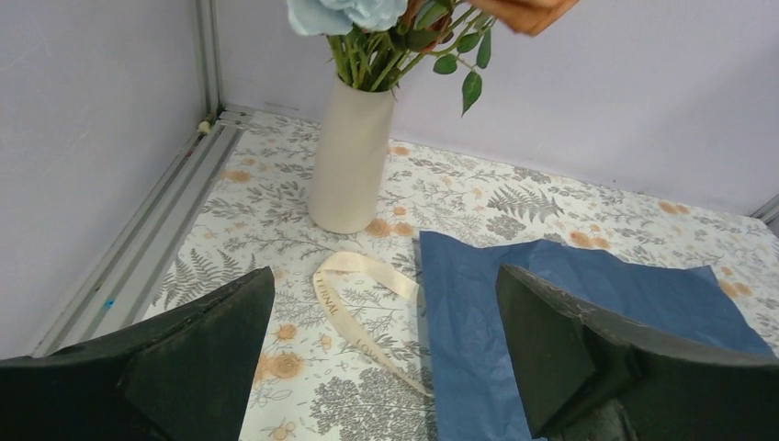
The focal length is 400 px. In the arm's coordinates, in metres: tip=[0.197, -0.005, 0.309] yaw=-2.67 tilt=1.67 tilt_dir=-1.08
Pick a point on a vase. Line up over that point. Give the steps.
Vase: at (350, 156)
Where the gripper would land: below the image
Offset right in the image ~ -0.012 m
Offset up in the image ~ 0.296 m
Image right, in the arm's axes = (cos(yaw), sin(yaw)) = (cos(-2.67), sin(-2.67)) = (-0.891, -0.454)
Image up, in the arm's axes = (-sin(yaw), cos(yaw)) = (0.454, -0.891)
Move = offset right * image right + offset up * image up = -0.012 * (-0.891, -0.454) + 0.296 * (0.454, -0.891) = (0.145, -0.258) m
New position = tip + move = (0.197, -0.005) + (0.145, -0.258) = (0.342, -0.263) m
Length of the move = sqrt(0.145**2 + (-0.258)**2) = 0.296 m
Lined up already (within 0.02 m)? 0.296 >= 0.02, so no
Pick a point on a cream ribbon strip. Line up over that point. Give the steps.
Cream ribbon strip: at (350, 262)
Where the gripper would land: below the image
Offset right in the image ~ 0.011 m
Offset up in the image ~ 0.237 m
Image right, in the arm's axes = (cos(yaw), sin(yaw)) = (cos(-2.67), sin(-2.67)) = (-0.891, -0.454)
Image up, in the arm's axes = (-sin(yaw), cos(yaw)) = (0.454, -0.891)
Move = offset right * image right + offset up * image up = 0.011 * (-0.891, -0.454) + 0.237 * (0.454, -0.891) = (0.098, -0.216) m
New position = tip + move = (0.197, -0.005) + (0.098, -0.216) = (0.295, -0.221) m
Length of the move = sqrt(0.098**2 + (-0.216)**2) = 0.237 m
Lined up already (within 0.02 m)? 0.237 >= 0.02, so no
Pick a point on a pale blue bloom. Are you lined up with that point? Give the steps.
Pale blue bloom: at (331, 18)
Where the gripper would land: below the image
Offset right in the image ~ -0.039 m
Offset up in the image ~ 0.109 m
Image right, in the arm's axes = (cos(yaw), sin(yaw)) = (cos(-2.67), sin(-2.67)) = (-0.891, -0.454)
Image up, in the arm's axes = (-sin(yaw), cos(yaw)) = (0.454, -0.891)
Move = offset right * image right + offset up * image up = -0.039 * (-0.891, -0.454) + 0.109 * (0.454, -0.891) = (0.084, -0.079) m
New position = tip + move = (0.197, -0.005) + (0.084, -0.079) = (0.281, -0.084) m
Length of the move = sqrt(0.084**2 + (-0.079)**2) = 0.115 m
Lined up (within 0.02 m)? 0.115 >= 0.02, so no
